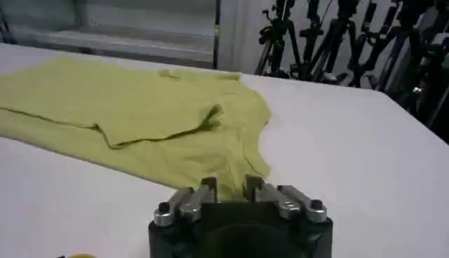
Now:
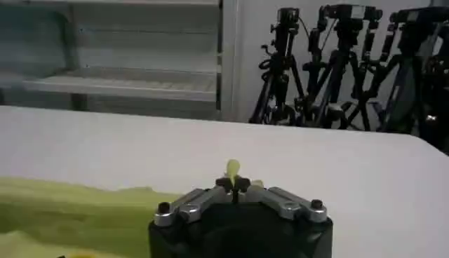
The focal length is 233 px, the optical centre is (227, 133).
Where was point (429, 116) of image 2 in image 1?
[415, 88]
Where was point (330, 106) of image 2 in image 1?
[325, 75]
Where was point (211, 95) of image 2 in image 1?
[209, 55]
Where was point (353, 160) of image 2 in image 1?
[312, 101]
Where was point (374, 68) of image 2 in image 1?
[373, 40]
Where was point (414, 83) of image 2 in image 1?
[408, 56]
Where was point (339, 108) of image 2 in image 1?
[334, 77]
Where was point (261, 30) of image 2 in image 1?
out of view
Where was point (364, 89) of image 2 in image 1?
[360, 61]
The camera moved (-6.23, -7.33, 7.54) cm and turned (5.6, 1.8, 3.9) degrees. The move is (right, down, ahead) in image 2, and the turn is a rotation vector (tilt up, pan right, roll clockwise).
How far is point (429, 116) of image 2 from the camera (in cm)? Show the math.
Same point in image 1: (415, 88)
Lens distortion: small
Without the rotation = (415, 88) rotated by (-5.6, -1.8, -3.9) degrees = (398, 100)
Shift in x = 398 − 429 = -31 px
Pixels from centre = 398 − 227 = 171 px
Depth = (focal length × move right − pixels from centre × move ahead) ÷ shift = (233 × (-6.23) − 171 × 7.54) ÷ (-31) = (-1451.59 − 1289.34) ÷ (-31) = -2740.93 ÷ (-31) = 88.4 cm
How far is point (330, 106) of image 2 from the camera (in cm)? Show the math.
Same point in image 1: (325, 75)
Lens distortion: small
Without the rotation = (325, 75) rotated by (-5.6, -1.8, -3.9) degrees = (311, 93)
Shift in x = 311 − 330 = -19 px
Pixels from centre = 311 − 227 = 84 px
Depth = (focal length × move right − pixels from centre × move ahead) ÷ shift = (233 × (-6.23) − 84 × 7.54) ÷ (-19) = (-1451.59 − 633.36) ÷ (-19) = -2084.95 ÷ (-19) = 109.7 cm
